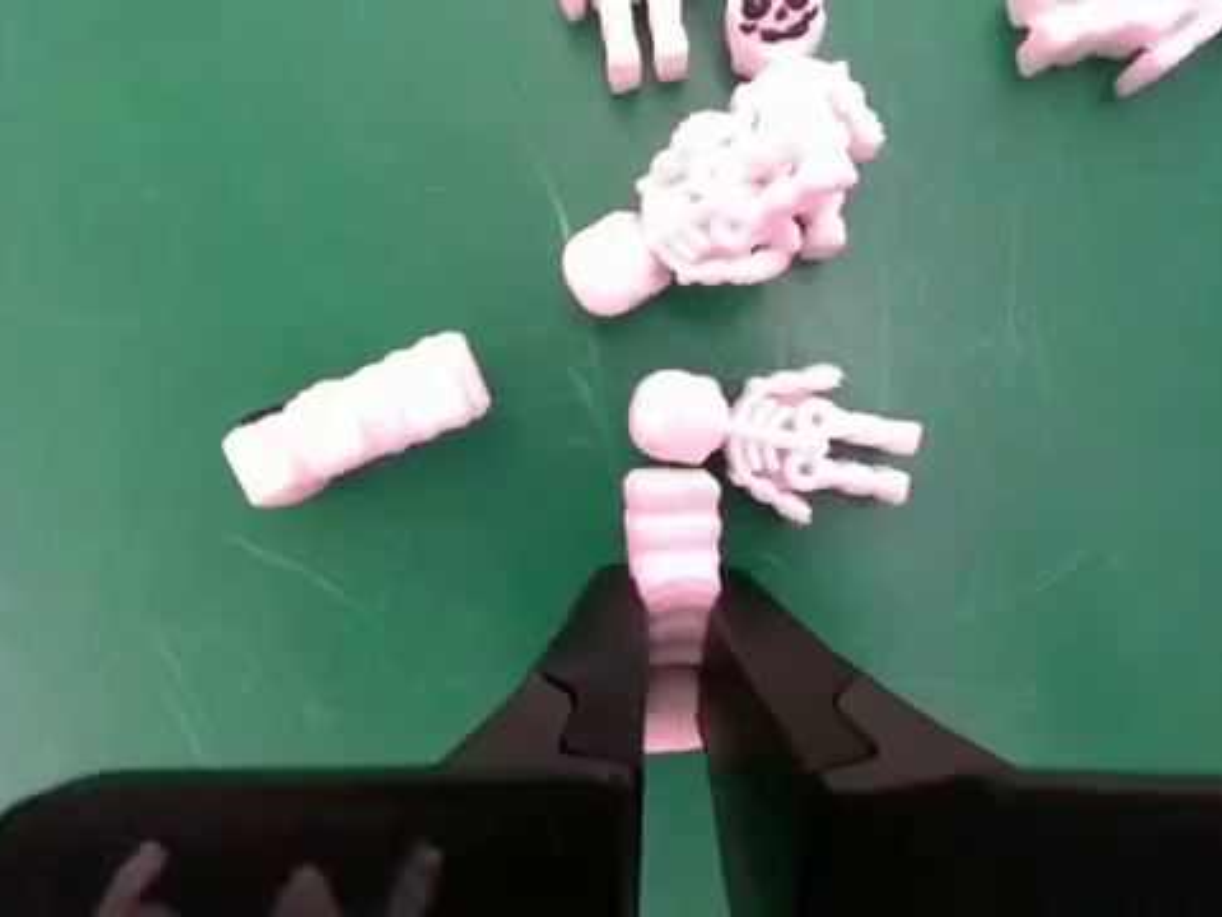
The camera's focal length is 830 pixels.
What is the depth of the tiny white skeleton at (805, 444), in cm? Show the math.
True size ≈ 3.4 cm
Edge pixels: (643, 450), (920, 440)
Size in the image = √((920 − 643)² + (450 − 440)²) = 277 px
Distance = focal length × true size / size in the image = 830 × 3.4 / 277 = 10.2 cm
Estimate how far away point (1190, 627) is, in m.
0.11
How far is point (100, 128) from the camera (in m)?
0.11
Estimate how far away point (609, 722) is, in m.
0.07
